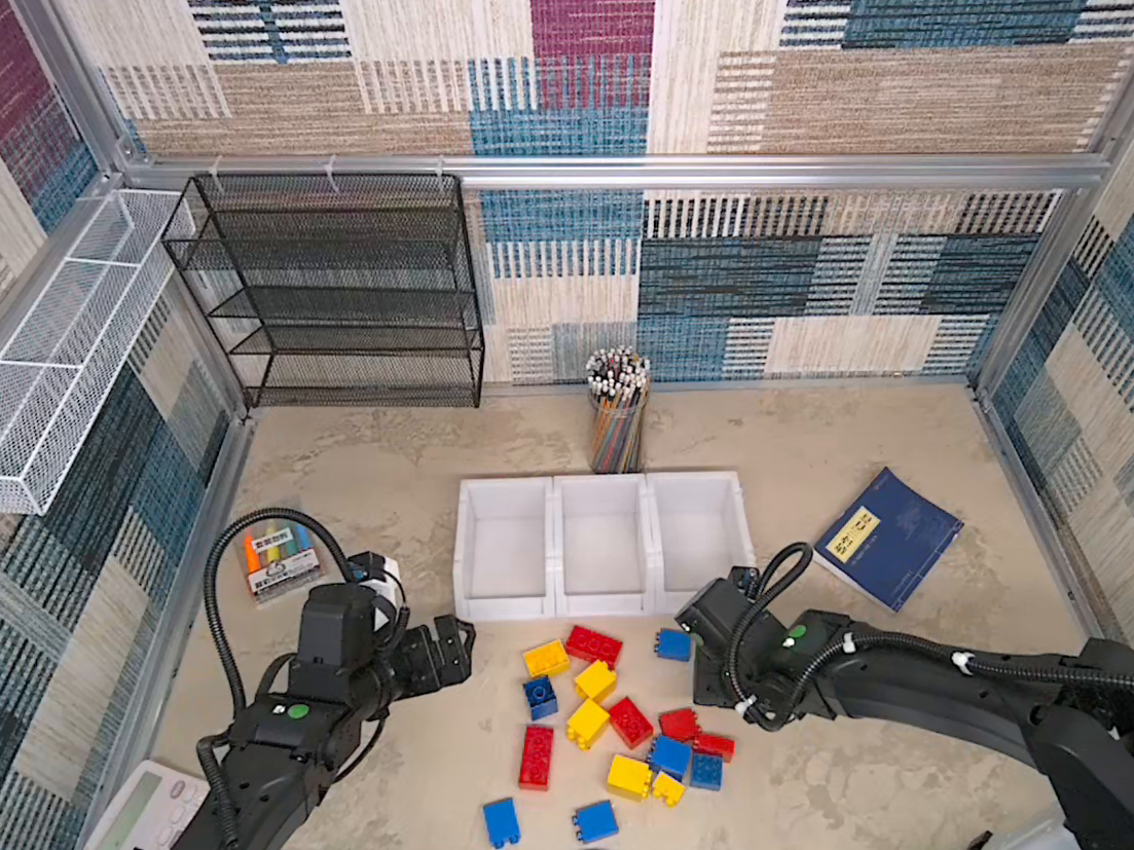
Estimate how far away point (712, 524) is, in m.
1.054
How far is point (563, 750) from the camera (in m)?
0.874
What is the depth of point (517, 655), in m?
0.942
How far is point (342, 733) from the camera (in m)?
0.605
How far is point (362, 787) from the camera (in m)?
0.855
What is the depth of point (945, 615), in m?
0.977
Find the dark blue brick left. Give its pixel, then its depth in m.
(541, 694), 0.875 m
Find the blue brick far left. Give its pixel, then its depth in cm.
(502, 821), 81.8 cm
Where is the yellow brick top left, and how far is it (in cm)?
(550, 661), 93.2 cm
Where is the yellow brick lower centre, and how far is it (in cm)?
(590, 719), 87.1 cm
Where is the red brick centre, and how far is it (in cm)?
(625, 718), 88.4 cm
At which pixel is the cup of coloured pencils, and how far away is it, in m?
(619, 378), 0.981 m
